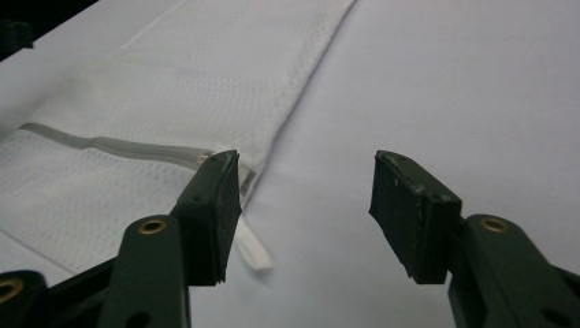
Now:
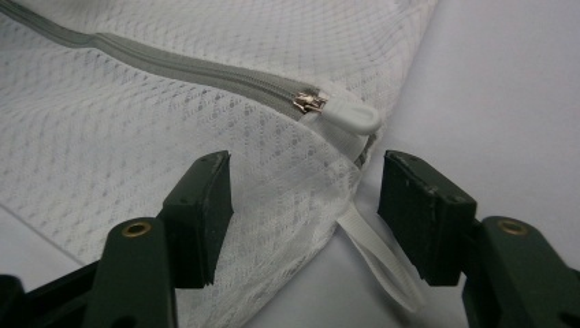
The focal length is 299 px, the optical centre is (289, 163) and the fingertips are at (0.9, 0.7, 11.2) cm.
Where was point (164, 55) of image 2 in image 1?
[132, 145]
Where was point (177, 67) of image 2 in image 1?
[139, 152]
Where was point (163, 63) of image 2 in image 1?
[132, 150]
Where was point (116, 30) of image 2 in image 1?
[105, 133]
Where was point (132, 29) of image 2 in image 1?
[114, 131]
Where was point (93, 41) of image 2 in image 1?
[92, 143]
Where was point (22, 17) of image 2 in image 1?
[50, 135]
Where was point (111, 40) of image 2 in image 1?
[102, 140]
